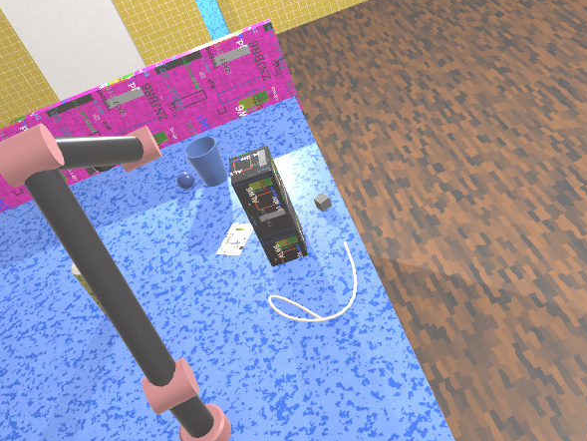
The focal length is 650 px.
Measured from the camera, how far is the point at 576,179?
2.013m

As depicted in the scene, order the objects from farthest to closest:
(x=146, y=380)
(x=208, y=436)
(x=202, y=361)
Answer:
(x=202, y=361) → (x=208, y=436) → (x=146, y=380)

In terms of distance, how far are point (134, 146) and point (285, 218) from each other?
29.9 cm

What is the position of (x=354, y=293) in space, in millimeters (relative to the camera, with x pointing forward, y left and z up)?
(1097, -103, -124)

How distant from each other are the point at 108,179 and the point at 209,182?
1.069 ft

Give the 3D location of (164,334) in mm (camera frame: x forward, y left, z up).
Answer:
(1174, 230, -204)

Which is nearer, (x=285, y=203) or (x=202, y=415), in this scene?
(x=202, y=415)

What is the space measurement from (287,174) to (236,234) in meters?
0.190

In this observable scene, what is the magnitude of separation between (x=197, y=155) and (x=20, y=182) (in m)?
0.720

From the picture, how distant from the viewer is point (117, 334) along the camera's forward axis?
1212mm

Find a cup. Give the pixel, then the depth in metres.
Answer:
[207,162], 1.400 metres

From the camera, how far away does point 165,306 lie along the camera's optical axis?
122.5 cm

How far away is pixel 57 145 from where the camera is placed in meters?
0.782

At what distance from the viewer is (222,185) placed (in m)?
1.449

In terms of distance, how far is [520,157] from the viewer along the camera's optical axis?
2.162 metres

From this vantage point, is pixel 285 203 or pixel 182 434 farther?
pixel 285 203

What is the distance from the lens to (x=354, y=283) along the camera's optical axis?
1114 mm

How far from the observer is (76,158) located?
2.691 feet

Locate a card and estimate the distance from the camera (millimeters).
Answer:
(235, 239), 1299 millimeters

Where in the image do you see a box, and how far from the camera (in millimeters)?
(267, 206), 1116 millimeters
